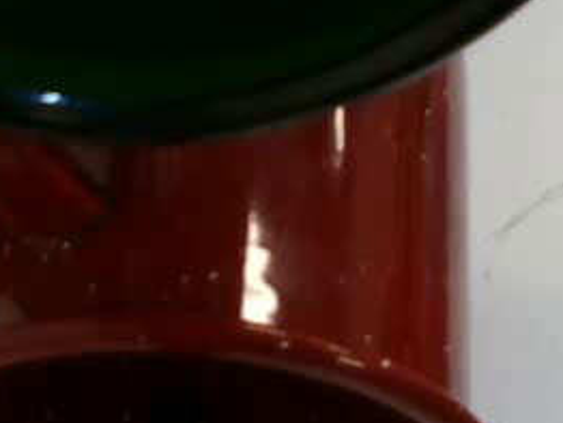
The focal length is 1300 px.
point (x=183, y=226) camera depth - 187 millimeters.
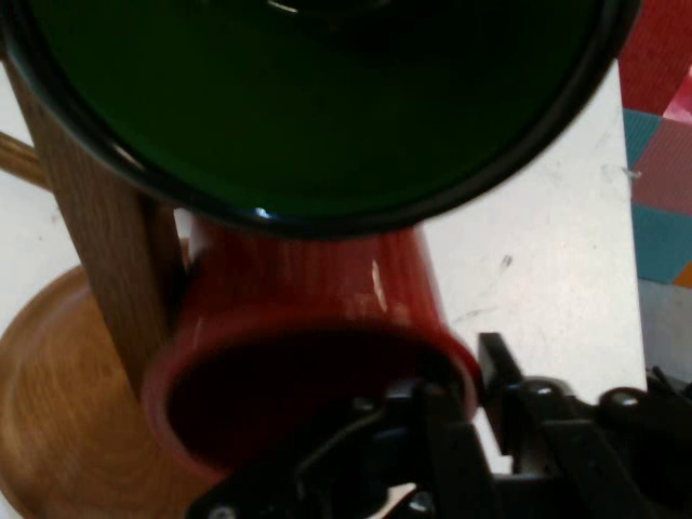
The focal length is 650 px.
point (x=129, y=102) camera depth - 110 millimeters.
